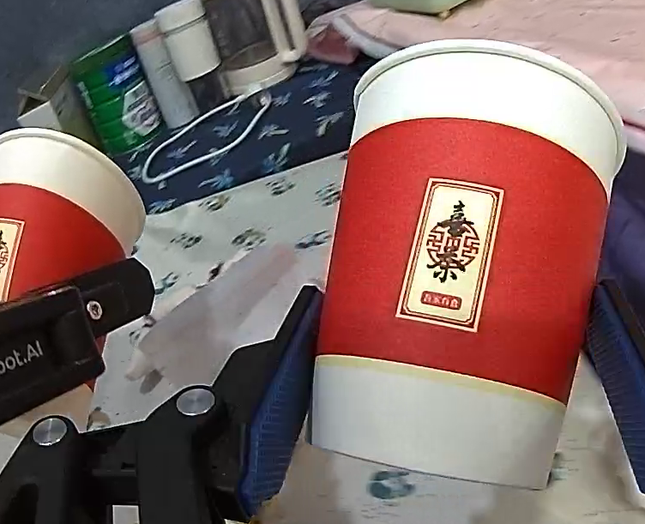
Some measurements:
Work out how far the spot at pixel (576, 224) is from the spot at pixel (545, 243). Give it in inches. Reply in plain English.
In the real scene, the spot at pixel (576, 224) and the spot at pixel (545, 243) are separated by 0.4 inches, point to point.

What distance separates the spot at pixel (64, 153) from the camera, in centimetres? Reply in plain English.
From the viewpoint of this photo, the spot at pixel (64, 153) is 15.8 centimetres away.

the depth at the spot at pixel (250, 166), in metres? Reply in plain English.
From the lens, the spot at pixel (250, 166) is about 0.689 metres away.

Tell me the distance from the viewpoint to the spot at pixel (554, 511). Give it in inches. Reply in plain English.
In this image, the depth of the spot at pixel (554, 511) is roughly 8.6 inches.

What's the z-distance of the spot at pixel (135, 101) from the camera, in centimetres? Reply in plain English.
The camera sees the spot at pixel (135, 101) at a depth of 86.2 centimetres.

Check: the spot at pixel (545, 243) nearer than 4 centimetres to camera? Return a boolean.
False

